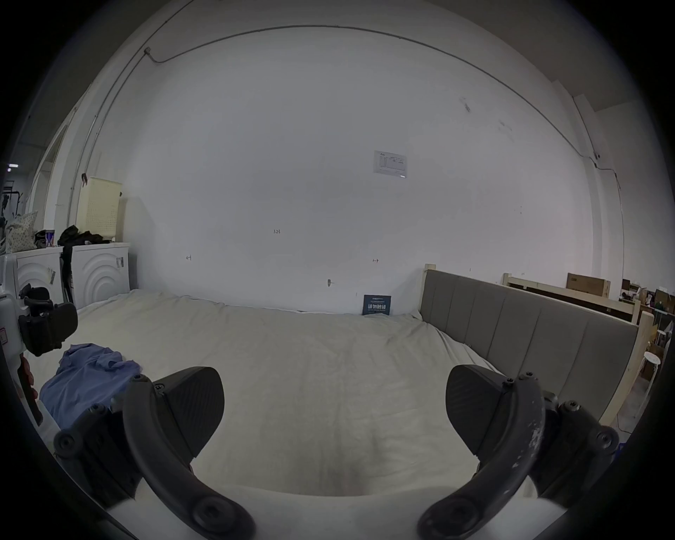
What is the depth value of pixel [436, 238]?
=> From where the picture was taken, pixel [436, 238] is about 1.215 m away.
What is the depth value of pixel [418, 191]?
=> From where the picture was taken, pixel [418, 191] is about 1.175 m away.
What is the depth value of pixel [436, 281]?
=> From where the picture was taken, pixel [436, 281] is about 0.999 m away.
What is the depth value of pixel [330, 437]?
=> From where the picture was taken, pixel [330, 437] is about 0.320 m away.
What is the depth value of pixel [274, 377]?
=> From where the picture was taken, pixel [274, 377] is about 0.501 m away.
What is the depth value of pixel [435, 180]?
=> From where the picture was taken, pixel [435, 180] is about 1.172 m away.
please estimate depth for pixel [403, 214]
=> The distance between the lens and pixel [403, 214] is 1.186 m.
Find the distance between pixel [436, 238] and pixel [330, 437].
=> The actual distance between pixel [436, 238] and pixel [330, 437] is close to 1.251 m.
